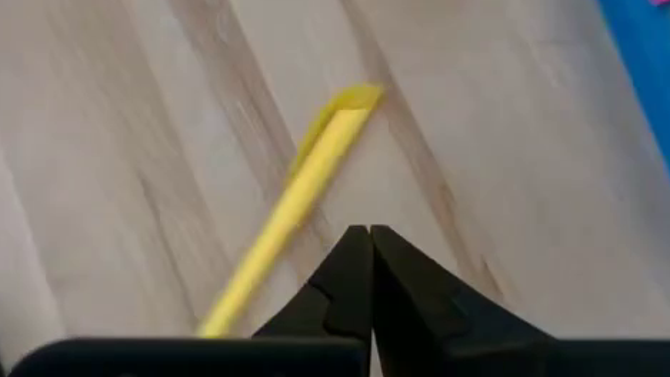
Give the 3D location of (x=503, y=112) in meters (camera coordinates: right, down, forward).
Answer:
(0.054, -0.025, 0.150)

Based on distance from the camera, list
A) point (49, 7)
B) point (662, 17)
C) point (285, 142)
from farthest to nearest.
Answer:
1. point (49, 7)
2. point (285, 142)
3. point (662, 17)

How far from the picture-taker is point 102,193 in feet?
0.62

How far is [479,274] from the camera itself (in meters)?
0.15

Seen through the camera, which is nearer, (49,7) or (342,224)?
(342,224)

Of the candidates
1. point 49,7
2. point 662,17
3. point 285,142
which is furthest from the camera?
point 49,7

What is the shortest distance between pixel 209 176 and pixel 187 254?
0.03 meters

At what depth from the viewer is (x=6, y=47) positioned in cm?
19.7

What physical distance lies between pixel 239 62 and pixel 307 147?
4.3 centimetres

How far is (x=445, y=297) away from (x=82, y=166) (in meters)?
0.17

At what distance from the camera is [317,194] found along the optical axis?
16.4 cm

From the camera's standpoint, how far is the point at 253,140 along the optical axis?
171 mm

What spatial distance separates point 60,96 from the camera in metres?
0.19

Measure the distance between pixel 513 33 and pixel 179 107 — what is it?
124mm

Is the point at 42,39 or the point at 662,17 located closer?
the point at 662,17

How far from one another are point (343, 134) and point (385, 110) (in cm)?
1.7

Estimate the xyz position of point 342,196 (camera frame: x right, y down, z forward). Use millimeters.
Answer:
(2, 3, 164)

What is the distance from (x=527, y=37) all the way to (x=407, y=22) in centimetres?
3.9

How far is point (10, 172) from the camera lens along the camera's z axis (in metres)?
0.20

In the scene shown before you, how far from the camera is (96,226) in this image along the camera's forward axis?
0.19 m

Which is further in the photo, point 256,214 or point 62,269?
point 62,269

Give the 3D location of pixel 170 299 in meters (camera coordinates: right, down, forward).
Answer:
(-0.065, 0.043, 0.182)

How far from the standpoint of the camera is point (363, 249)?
9.1 cm
